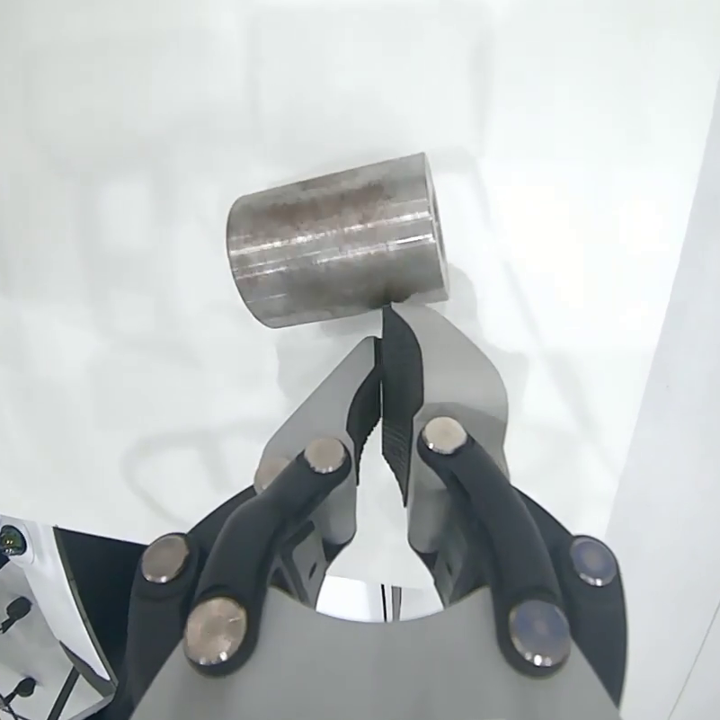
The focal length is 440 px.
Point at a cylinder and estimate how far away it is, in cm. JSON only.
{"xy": [341, 244], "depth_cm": 11.9}
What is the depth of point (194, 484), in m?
0.187
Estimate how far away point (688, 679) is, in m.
0.939
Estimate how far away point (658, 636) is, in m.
0.920
